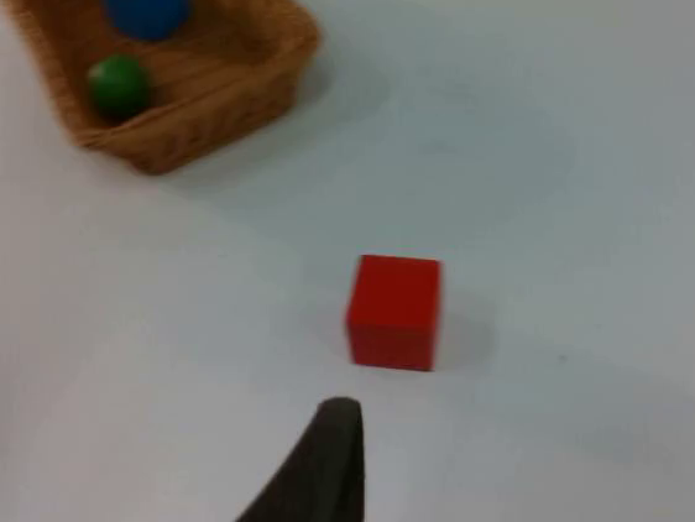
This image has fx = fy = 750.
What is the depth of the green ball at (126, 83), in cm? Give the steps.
Real span ≈ 4.4 cm
Opposite edges: (93, 101), (146, 74)
Span in the image = √((146 - 93)² + (101 - 74)²) = 59 px
Distance = focal length × real span / span in the image = 750 × 4.4 / 59 = 55.9 cm
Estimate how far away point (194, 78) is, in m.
0.620
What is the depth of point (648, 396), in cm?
42.7
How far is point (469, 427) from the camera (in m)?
0.422
